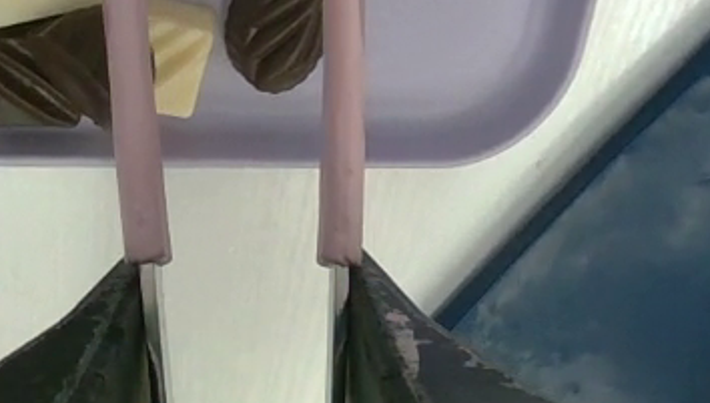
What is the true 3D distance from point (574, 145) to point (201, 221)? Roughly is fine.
11cm.
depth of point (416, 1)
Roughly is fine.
22cm.
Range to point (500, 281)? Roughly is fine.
27cm.
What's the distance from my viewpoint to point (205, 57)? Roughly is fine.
20cm.
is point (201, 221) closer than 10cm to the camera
No.
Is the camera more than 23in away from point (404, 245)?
No.
